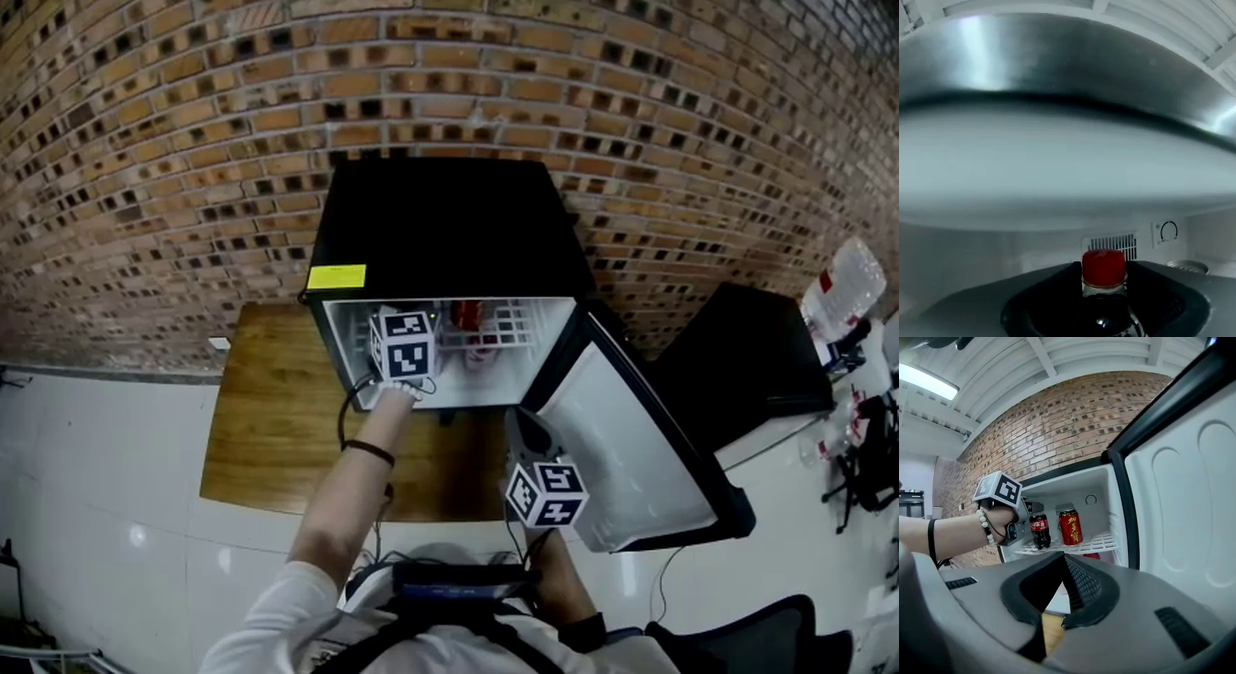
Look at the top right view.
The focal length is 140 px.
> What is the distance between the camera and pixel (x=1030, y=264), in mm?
approx. 179 mm
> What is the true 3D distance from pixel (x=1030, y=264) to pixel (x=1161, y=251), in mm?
approx. 231 mm
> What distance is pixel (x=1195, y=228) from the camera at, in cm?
approx. 18.8 cm
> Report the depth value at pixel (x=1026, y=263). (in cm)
approx. 17.9 cm
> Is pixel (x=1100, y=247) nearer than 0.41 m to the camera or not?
yes
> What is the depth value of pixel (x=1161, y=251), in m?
approx. 0.193 m
